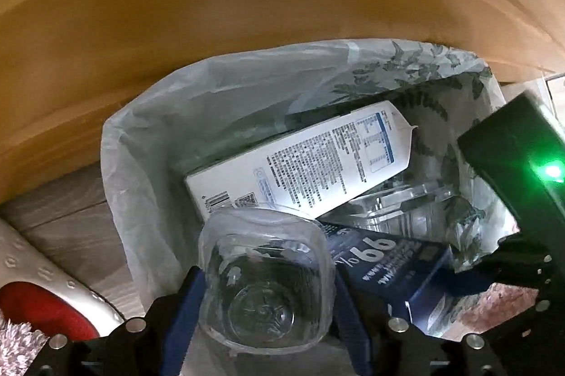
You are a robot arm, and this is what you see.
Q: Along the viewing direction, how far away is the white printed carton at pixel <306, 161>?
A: ~0.221 metres.
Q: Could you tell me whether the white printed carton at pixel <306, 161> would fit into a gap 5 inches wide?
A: Yep.
